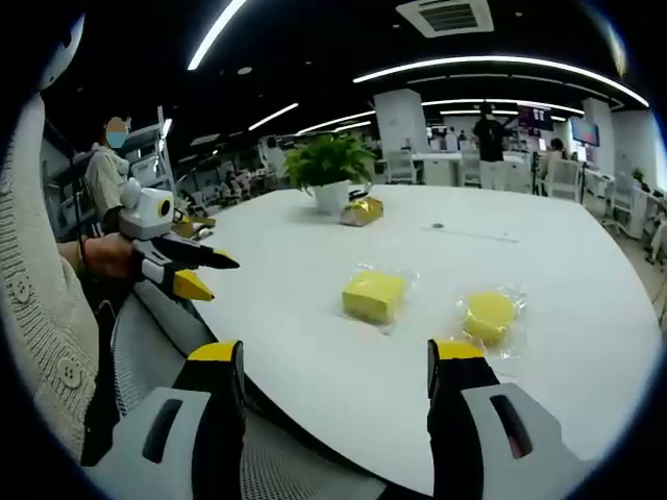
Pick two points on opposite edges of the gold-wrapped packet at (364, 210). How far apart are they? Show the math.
Real size ≈ 15.5 cm
Opposite edges: (340, 218), (382, 205)
Size in the image = sqrt((382 - 340)^2 + (218 - 205)^2) = 44 px
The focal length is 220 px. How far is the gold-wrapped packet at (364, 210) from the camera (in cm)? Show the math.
Depth = focal length * real size / size in the image = 220 * 15.5 / 44 = 77.5 cm
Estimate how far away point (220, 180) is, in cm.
505.7
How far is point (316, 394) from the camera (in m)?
0.225
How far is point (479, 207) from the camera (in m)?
0.690
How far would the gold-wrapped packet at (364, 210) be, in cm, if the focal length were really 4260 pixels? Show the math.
Depth = focal length * real size / size in the image = 4260 * 15.5 / 44 = 1500.7 cm
